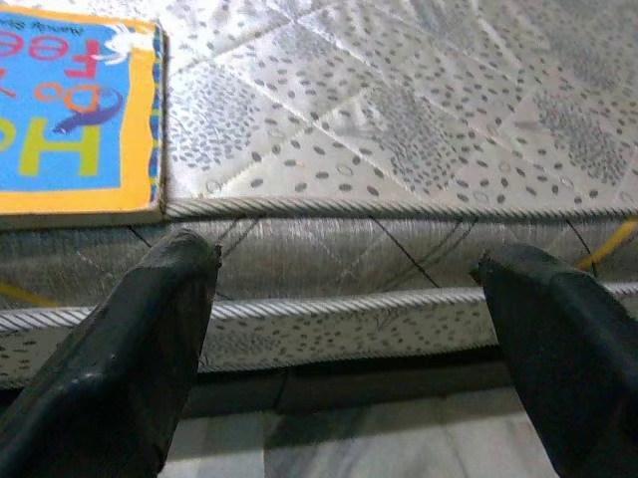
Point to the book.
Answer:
(75, 123)
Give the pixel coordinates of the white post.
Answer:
I can't spot any white post.
